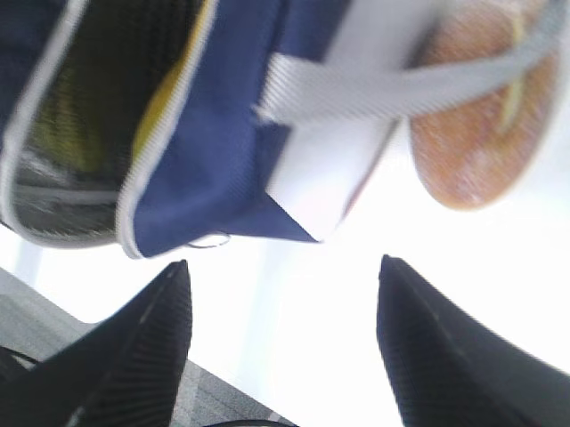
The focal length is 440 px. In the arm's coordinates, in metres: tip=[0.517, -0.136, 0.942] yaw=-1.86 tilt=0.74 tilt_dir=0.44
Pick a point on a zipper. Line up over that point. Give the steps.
Zipper: pixel (131, 197)
Where the gripper would land: (419, 262)
Error right in the picture ≈ -0.082 m
Error up in the picture ≈ 0.031 m
Picture right, in the arm's axes = (cos(yaw), sin(yaw)) = (cos(-1.86), sin(-1.86)) = (-0.285, -0.958)
Picture up, in the arm's axes = (-sin(yaw), cos(yaw)) = (0.958, -0.285)
Move = error right · picture right + error up · picture up = -0.082 · (-0.285, -0.958) + 0.031 · (0.958, -0.285) = (0.053, 0.070) m
New position = tip + move = (0.517, -0.136) + (0.053, 0.070) = (0.570, -0.066) m
Length of the move = √(0.053² + 0.070²) = 0.088 m
Lined up before the move (within 0.02 m)? 0.088 ≥ 0.02, so no
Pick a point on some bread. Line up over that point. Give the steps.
Bread: pixel (474, 147)
Where the gripper would land: (419, 262)
Error right in the picture ≈ 0.039 m
Error up in the picture ≈ 0.054 m
Picture right, in the arm's axes = (cos(yaw), sin(yaw)) = (cos(-1.86), sin(-1.86)) = (-0.285, -0.958)
Picture up, in the arm's axes = (-sin(yaw), cos(yaw)) = (0.958, -0.285)
Move = error right · picture right + error up · picture up = 0.039 · (-0.285, -0.958) + 0.054 · (0.958, -0.285) = (0.041, -0.053) m
New position = tip + move = (0.517, -0.136) + (0.041, -0.053) = (0.558, -0.189) m
Length of the move = √(0.041² + (-0.053)²) = 0.067 m
Lined up before the move (within 0.02 m)? 0.067 ≥ 0.02, so no
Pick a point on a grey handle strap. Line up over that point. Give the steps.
Grey handle strap: pixel (304, 91)
Where the gripper would land: (419, 262)
Error right in the picture ≈ -0.011 m
Error up in the picture ≈ 0.070 m
Picture right, in the arm's axes = (cos(yaw), sin(yaw)) = (cos(-1.86), sin(-1.86)) = (-0.285, -0.958)
Picture up, in the arm's axes = (-sin(yaw), cos(yaw)) = (0.958, -0.285)
Move = error right · picture right + error up · picture up = -0.011 · (-0.285, -0.958) + 0.070 · (0.958, -0.285) = (0.070, -0.009) m
New position = tip + move = (0.517, -0.136) + (0.070, -0.009) = (0.587, -0.145) m
Length of the move = √(0.070² + (-0.009)²) = 0.071 m
Lined up before the move (within 0.02 m)? 0.071 ≥ 0.02, so no
